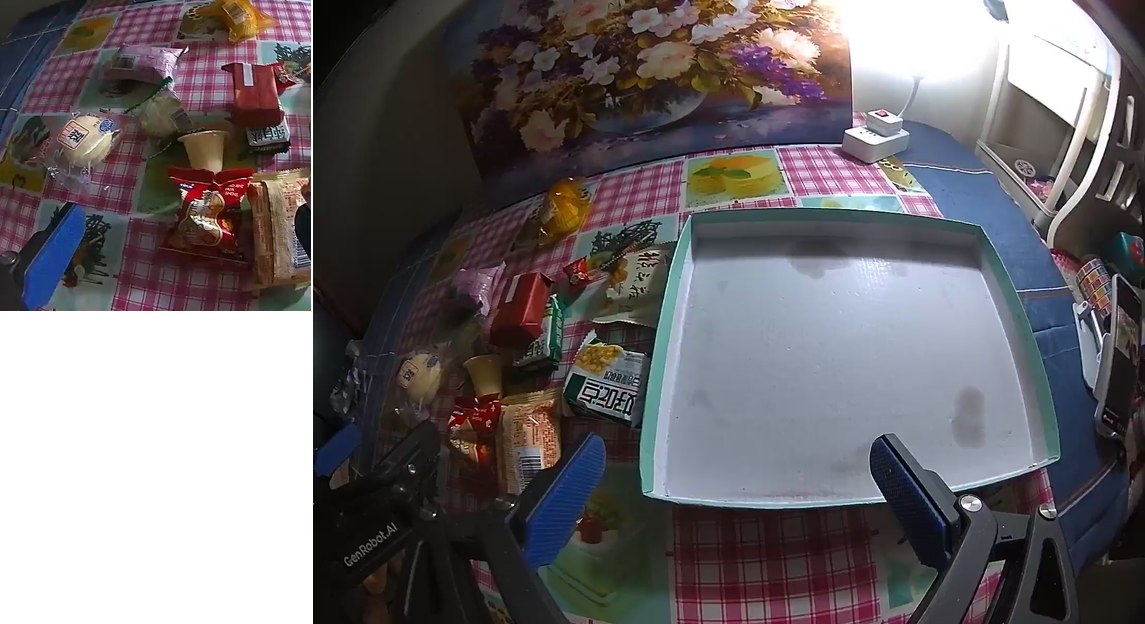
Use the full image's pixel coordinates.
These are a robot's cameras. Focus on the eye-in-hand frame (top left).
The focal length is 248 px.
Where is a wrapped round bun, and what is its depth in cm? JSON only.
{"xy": [87, 139], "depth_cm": 23.8}
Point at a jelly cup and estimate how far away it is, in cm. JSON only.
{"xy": [206, 149], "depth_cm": 21.7}
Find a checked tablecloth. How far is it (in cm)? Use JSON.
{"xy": [190, 301], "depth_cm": 17.6}
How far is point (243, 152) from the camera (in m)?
0.23
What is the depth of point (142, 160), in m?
0.26
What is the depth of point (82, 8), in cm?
48.8
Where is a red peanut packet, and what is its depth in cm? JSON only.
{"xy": [210, 216], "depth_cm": 18.2}
